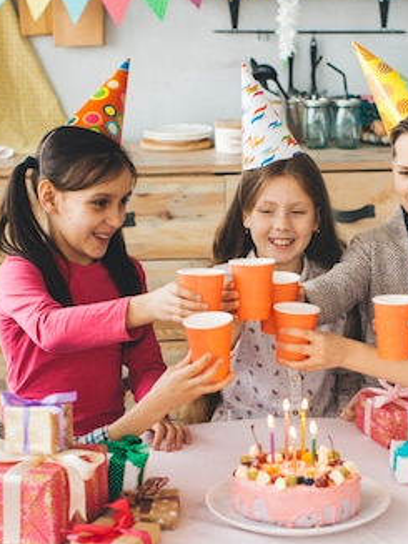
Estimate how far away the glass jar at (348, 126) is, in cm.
388.9
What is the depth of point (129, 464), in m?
1.85
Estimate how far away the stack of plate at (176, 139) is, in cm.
386.9
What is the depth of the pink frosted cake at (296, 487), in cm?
172.2
